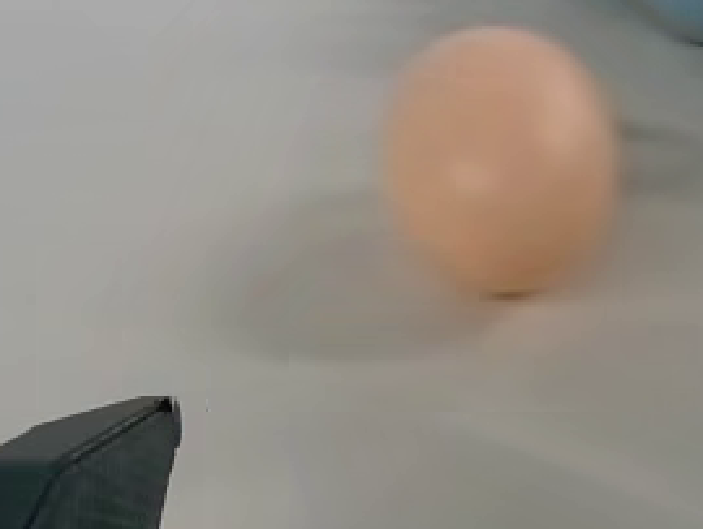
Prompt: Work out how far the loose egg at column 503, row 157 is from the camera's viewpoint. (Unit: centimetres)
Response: 16.0 centimetres

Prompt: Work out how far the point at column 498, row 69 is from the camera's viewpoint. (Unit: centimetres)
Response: 16.6 centimetres

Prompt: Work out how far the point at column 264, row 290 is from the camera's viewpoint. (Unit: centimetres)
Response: 18.7 centimetres

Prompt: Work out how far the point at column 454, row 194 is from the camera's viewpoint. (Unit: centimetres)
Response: 16.4 centimetres

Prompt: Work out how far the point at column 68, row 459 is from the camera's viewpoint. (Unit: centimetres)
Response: 7.7 centimetres

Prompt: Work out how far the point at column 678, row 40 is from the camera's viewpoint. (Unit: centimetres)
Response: 25.7 centimetres

